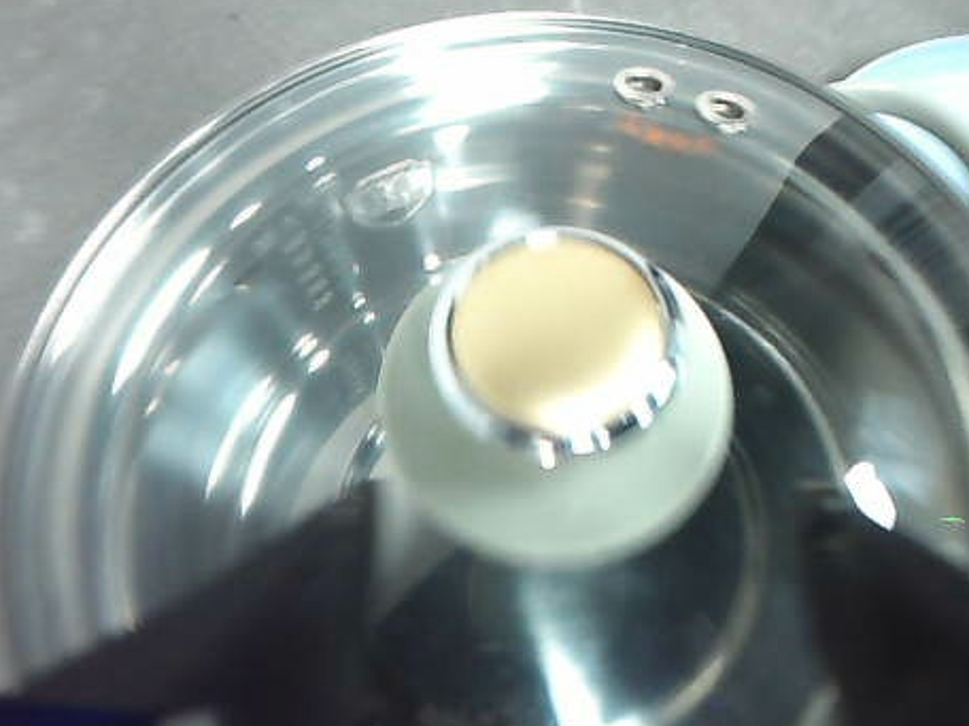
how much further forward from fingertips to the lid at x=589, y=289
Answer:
The lid at x=589, y=289 is 0.049 meters ahead.
